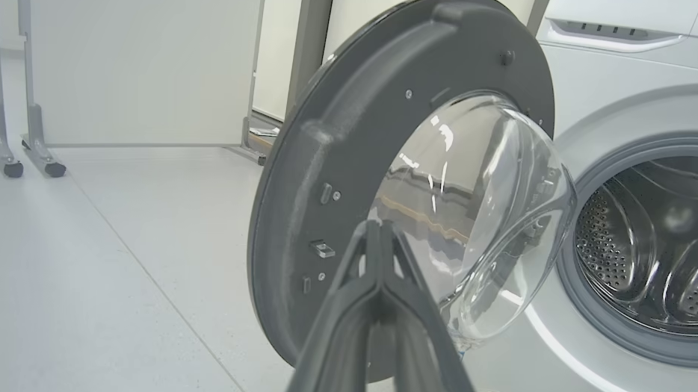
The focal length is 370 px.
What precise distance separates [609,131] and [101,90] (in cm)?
186.0

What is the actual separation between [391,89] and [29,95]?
1.751 m

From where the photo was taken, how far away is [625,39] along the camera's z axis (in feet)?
1.511

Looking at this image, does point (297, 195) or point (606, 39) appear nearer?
point (297, 195)

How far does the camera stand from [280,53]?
2.305m

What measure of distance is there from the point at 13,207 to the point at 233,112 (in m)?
1.053

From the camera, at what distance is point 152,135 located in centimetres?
183.6

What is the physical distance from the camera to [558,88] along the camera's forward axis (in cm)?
52.8

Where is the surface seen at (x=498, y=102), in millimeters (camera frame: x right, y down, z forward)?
(153, -96, 358)

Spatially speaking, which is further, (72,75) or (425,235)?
(72,75)

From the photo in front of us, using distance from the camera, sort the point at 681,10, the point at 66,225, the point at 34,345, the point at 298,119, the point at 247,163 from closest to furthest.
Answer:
the point at 298,119 < the point at 681,10 < the point at 34,345 < the point at 66,225 < the point at 247,163

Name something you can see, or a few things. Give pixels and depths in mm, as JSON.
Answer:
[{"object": "white washing machine", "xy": [661, 81], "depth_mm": 437}, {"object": "washing machine door", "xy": [332, 177], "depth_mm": 283}]

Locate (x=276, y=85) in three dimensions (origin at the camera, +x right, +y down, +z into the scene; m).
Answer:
(-0.453, -0.704, 2.378)

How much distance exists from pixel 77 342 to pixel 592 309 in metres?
0.966

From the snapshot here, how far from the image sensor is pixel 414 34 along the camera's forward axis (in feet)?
0.947

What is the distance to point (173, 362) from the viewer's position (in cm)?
75.8

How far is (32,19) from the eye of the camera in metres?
1.390

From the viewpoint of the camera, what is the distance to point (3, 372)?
675 millimetres
